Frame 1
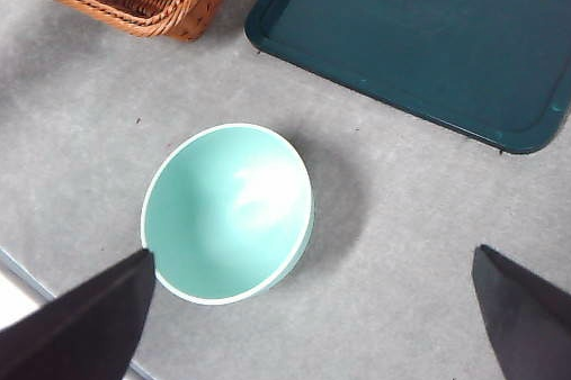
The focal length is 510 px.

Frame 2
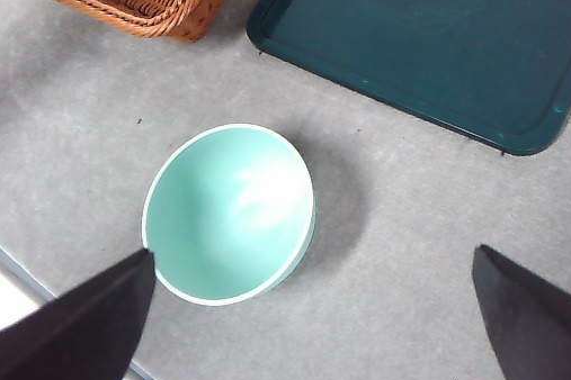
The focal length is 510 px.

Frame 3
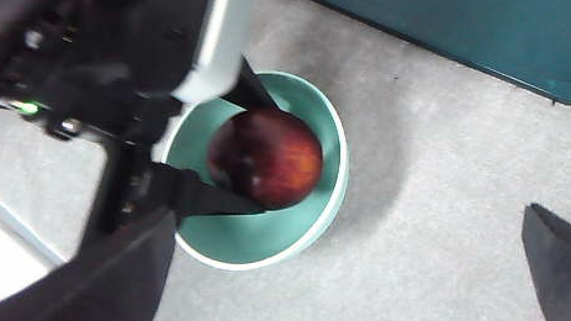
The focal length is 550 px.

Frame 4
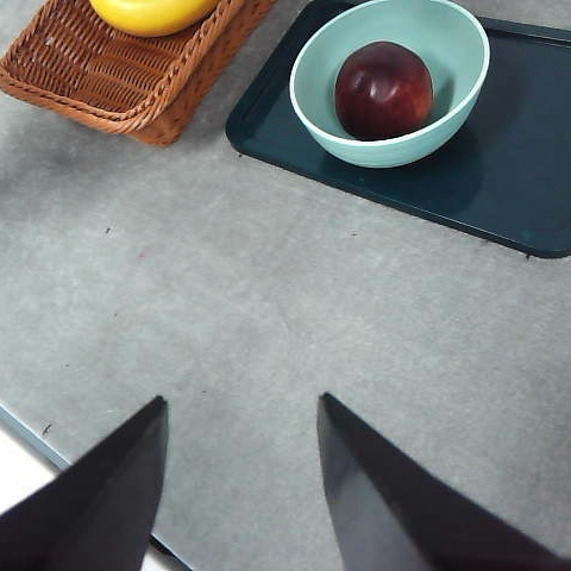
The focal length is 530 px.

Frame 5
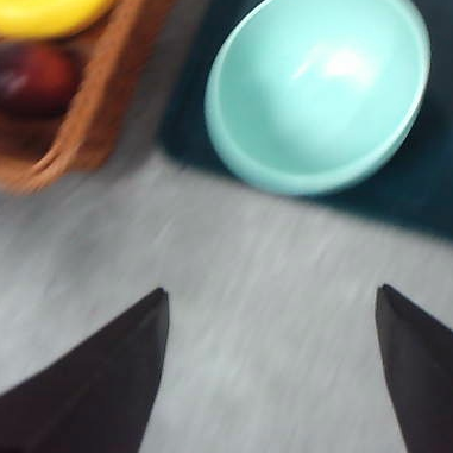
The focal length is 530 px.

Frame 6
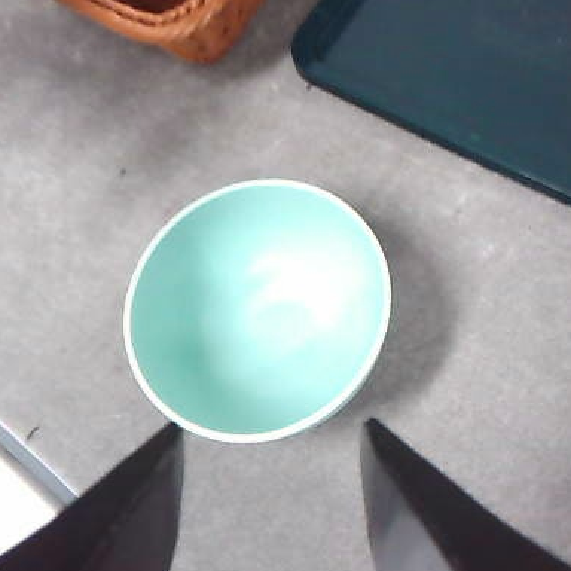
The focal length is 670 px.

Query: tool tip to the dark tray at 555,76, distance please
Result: approx. 303 mm
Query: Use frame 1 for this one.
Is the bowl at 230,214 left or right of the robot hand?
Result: left
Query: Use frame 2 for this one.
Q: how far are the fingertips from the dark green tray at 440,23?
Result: approx. 315 mm
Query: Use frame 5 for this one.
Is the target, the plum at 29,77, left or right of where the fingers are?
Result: left
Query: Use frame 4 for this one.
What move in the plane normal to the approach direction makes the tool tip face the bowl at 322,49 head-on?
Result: 56 mm to the right and 89 mm up
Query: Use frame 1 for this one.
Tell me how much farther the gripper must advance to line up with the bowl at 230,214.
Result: approx. 239 mm
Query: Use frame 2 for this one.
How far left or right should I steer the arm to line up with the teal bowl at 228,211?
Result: 67 mm to the left
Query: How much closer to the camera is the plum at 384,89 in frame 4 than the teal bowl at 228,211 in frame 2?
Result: 60 mm
